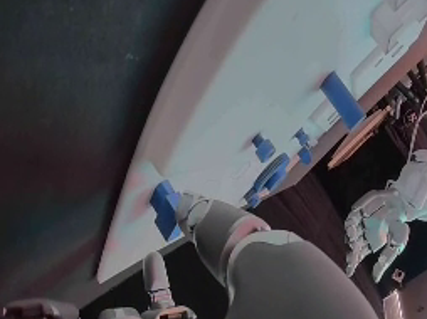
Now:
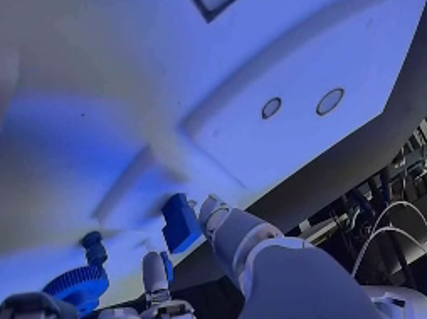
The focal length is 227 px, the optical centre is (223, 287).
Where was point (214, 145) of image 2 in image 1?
[357, 87]
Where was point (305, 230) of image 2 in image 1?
[352, 131]
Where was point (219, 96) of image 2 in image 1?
[364, 69]
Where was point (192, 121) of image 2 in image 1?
[354, 79]
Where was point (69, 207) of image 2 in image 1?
[306, 119]
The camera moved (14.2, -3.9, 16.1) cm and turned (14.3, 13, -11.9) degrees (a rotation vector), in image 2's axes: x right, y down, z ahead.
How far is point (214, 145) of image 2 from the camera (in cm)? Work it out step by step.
Same point in image 1: (357, 87)
Lens distortion: too large to triangulate
Depth: about 11.3 cm
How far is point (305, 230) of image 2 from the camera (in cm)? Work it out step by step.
Same point in image 1: (352, 131)
Lens distortion: too large to triangulate
Depth: about 154.0 cm
